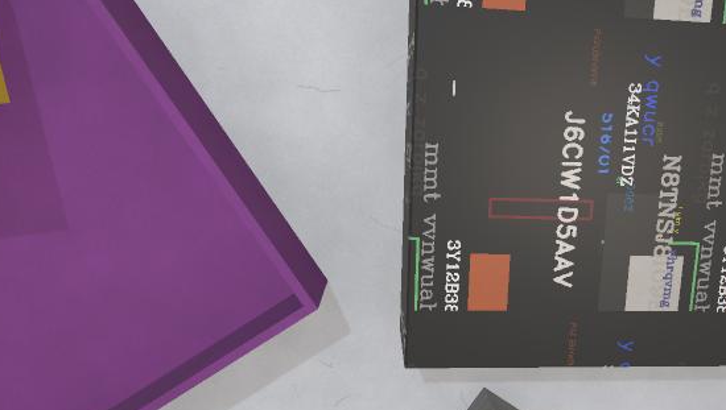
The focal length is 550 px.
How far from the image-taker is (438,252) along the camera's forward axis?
16.3 cm

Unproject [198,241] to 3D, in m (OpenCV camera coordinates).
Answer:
(-0.056, 0.013, 0.200)

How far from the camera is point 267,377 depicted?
0.208 m

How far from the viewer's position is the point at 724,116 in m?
0.155

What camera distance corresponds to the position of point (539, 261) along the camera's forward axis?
162 mm

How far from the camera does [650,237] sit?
160mm

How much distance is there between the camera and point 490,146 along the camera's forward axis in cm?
15.9

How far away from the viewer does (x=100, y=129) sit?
7.72 inches

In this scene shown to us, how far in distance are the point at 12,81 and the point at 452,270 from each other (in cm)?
15.3

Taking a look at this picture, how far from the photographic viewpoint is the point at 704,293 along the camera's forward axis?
162 millimetres

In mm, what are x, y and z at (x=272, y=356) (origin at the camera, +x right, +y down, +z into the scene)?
(-32, 56, 207)

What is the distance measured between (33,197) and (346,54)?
11.4 cm
